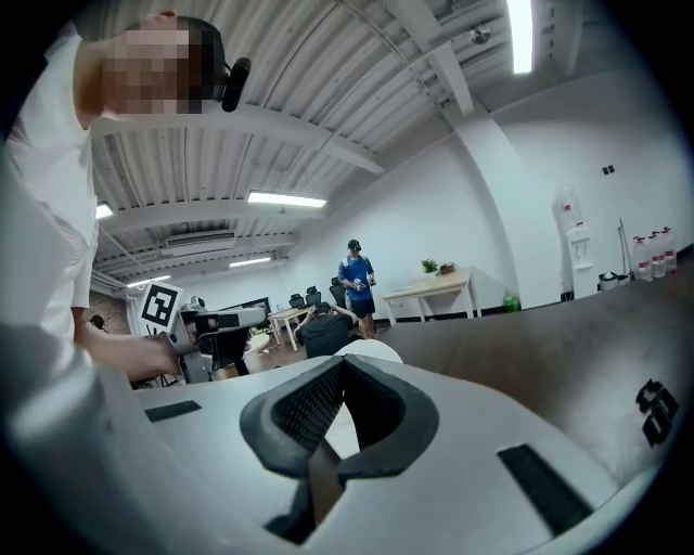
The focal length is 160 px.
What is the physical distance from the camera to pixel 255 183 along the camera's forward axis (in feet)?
7.44

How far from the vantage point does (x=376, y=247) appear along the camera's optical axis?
3.02m

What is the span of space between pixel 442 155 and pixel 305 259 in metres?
4.16

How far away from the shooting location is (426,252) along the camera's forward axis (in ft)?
7.85

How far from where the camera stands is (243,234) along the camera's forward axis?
12.394 ft

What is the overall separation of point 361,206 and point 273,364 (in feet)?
11.16

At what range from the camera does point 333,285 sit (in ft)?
11.95

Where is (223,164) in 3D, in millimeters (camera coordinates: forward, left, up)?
(1616, 1609, 1454)

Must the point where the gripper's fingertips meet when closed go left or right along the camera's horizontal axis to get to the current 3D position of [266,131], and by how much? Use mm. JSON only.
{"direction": "left", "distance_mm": 794}

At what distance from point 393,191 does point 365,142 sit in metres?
0.91

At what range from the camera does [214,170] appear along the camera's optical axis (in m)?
1.64

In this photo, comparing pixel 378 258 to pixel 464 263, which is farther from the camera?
pixel 378 258

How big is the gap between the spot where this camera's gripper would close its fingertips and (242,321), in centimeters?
18.5

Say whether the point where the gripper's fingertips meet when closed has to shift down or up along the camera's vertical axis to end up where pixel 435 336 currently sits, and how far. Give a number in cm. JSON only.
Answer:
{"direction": "down", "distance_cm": 19.5}

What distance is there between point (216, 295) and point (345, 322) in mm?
4861

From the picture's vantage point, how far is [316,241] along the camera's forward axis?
4.25 meters

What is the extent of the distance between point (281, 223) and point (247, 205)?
1.50 meters

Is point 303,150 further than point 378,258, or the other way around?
point 378,258

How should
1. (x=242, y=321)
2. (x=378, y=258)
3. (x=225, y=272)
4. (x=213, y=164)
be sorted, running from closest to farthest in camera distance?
(x=242, y=321) < (x=213, y=164) < (x=378, y=258) < (x=225, y=272)

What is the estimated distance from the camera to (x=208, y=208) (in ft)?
6.83

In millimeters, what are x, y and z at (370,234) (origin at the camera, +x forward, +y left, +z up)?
(3062, -473, 754)

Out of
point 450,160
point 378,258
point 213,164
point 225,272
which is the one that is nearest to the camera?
point 213,164

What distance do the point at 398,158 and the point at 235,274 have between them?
17.657 feet

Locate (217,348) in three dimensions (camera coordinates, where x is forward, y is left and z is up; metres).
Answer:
(0.210, 0.207, -0.120)

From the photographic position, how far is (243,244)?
152.41 inches

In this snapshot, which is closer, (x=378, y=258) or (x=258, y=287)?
(x=378, y=258)

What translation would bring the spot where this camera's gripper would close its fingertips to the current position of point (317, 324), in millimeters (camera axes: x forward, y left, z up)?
(1395, 264, -430)
